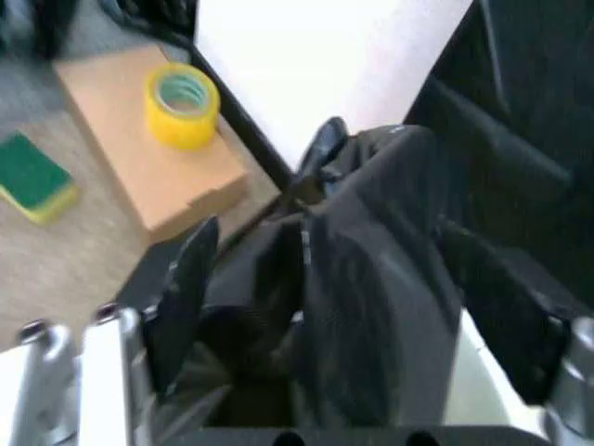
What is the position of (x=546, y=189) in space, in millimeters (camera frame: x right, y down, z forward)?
(246, -26, 289)

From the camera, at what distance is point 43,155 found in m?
0.453

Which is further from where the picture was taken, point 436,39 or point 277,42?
point 277,42

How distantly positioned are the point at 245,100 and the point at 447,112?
40.0cm

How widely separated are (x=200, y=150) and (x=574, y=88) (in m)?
0.476

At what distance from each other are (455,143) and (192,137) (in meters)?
0.386

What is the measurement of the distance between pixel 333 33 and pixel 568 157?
29.7 cm

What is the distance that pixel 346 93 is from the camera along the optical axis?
1.471ft

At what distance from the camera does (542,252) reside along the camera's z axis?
0.309m

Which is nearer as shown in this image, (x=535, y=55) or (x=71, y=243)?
(x=535, y=55)

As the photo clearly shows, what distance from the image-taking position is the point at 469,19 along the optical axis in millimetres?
268

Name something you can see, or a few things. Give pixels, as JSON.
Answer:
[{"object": "crinkled bag", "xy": [371, 280]}]

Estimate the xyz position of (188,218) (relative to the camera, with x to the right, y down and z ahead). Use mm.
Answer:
(-164, -7, 477)

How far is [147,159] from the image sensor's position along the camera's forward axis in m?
0.476

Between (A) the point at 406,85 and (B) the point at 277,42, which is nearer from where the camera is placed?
(A) the point at 406,85

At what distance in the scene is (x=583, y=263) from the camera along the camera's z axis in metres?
0.290

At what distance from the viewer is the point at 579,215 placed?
280 mm

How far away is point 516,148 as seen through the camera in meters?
0.291
